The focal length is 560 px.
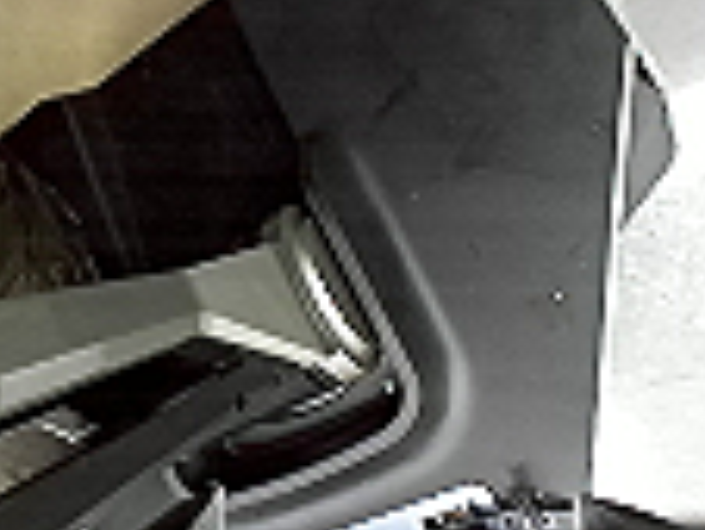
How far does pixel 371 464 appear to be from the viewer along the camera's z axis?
1.269 ft

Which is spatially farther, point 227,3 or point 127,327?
point 227,3

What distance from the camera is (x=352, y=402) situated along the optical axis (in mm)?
417

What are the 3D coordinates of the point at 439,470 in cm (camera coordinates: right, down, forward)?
(5.9, 13.9, 38.7)

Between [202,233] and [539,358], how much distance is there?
29.3 centimetres

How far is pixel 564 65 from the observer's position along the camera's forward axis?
38.5 cm

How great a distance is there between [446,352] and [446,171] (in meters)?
0.126

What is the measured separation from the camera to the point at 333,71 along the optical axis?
43.0 centimetres

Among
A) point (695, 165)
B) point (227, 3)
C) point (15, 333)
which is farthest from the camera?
point (695, 165)

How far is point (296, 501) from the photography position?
1.321 ft

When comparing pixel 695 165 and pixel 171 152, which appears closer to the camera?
pixel 171 152

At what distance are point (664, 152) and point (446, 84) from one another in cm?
17.2

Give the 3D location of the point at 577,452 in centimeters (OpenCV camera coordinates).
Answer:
(14.2, 11.9, 36.9)

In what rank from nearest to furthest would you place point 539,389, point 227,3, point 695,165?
point 539,389
point 227,3
point 695,165

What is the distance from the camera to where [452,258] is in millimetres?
394

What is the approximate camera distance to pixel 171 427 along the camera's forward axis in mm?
229

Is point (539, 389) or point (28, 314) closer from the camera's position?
point (28, 314)

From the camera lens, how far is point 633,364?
0.688 meters

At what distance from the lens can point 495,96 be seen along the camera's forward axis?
39.6 centimetres

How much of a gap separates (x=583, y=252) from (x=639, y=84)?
0.116 metres

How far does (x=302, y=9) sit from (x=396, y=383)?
29.7 centimetres

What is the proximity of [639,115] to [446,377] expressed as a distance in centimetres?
21.4

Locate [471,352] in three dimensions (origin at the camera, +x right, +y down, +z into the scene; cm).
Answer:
(7.9, 5.9, 38.4)
